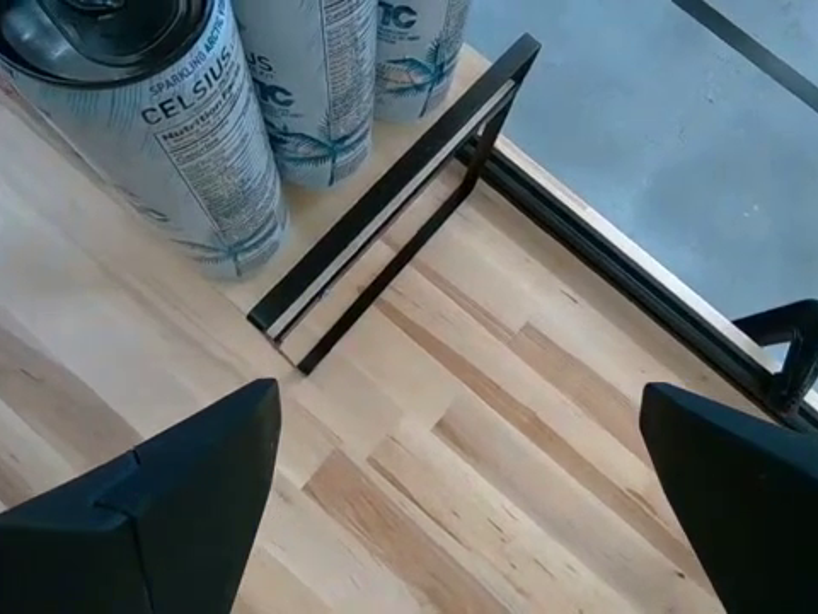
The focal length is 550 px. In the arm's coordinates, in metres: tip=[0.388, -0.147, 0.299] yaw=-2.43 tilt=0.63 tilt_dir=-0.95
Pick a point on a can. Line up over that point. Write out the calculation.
Can: at (126, 69)
Going straight down, the gripper lands at: (410, 442)
Offset right in the picture ≈ -0.079 m
Offset up in the picture ≈ 0.075 m
Picture right, in the arm's axes = (cos(yaw), sin(yaw)) = (cos(-2.43), sin(-2.43)) = (-0.757, -0.653)
Picture up, in the arm's axes = (-sin(yaw), cos(yaw)) = (0.653, -0.757)
Move = offset right * picture right + offset up * picture up = -0.079 * (-0.757, -0.653) + 0.075 * (0.653, -0.757) = (0.109, -0.005) m
New position = tip + move = (0.388, -0.147) + (0.109, -0.005) = (0.497, -0.152) m
Distance to move = sqrt(0.109^2 + (-0.005)^2) = 0.109 m
Lined up before the move (within 0.02 m)? 0.109 >= 0.02, so no
